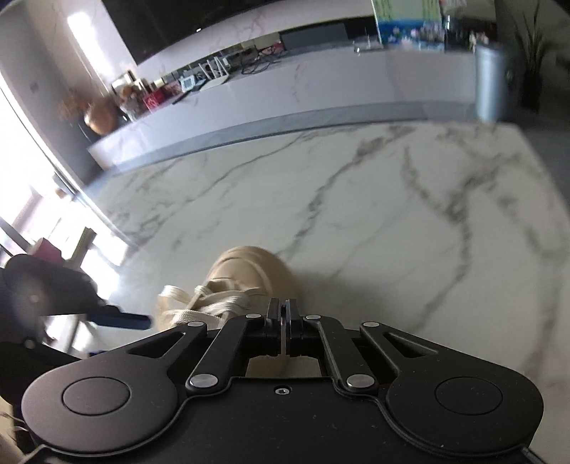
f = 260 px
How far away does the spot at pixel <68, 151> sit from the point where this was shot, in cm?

185.7 centimeters.

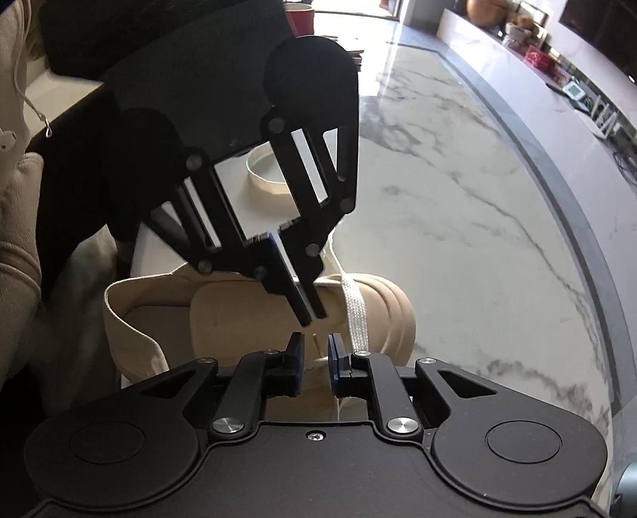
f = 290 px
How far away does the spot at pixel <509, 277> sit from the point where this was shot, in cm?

31.4 centimeters.

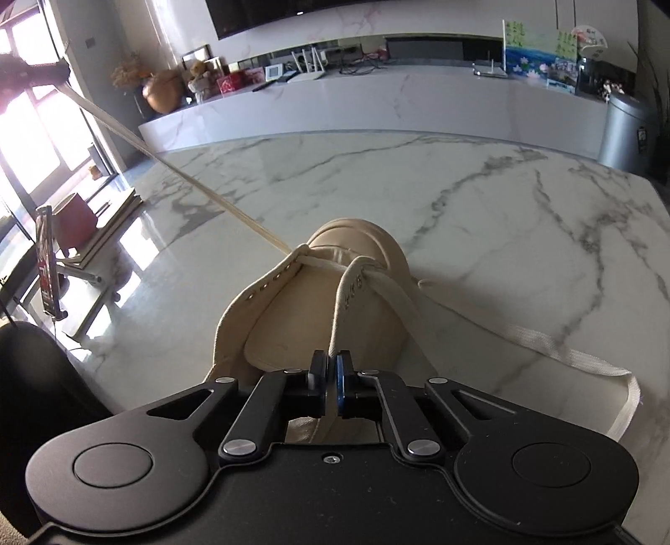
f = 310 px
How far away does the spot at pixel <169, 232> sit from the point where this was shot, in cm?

44.2 centimeters.

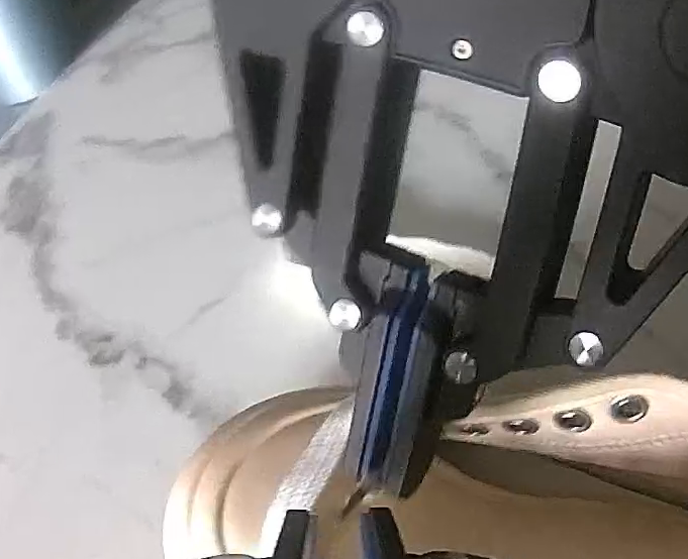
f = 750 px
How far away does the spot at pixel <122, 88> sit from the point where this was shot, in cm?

49.6 centimeters.

